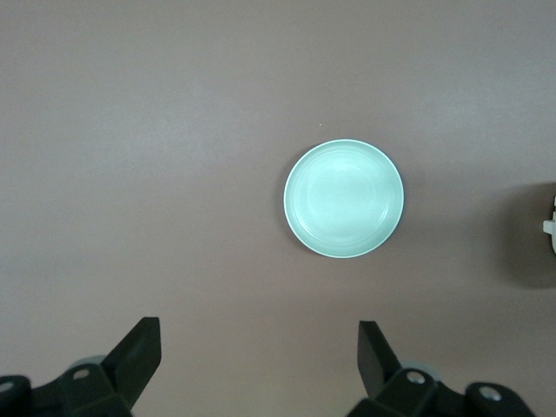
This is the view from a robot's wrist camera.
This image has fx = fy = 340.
what depth is point (x=333, y=335) at
Use millimetres.
Answer: About 569 millimeters
How far does point (x=64, y=49) lie from the point of view of this shot? Use millimetres.
Answer: About 529 millimeters
Measure how far point (x=399, y=268) and point (x=432, y=153) are from each other. Use millimetres.
Answer: About 191 millimeters
What is the distance between the camera and point (x=62, y=38)? Use millimetres.
Answer: About 527 millimeters
Give me the direct distance from point (x=64, y=49) to point (x=333, y=335). Use millimetres.
Answer: About 636 millimeters
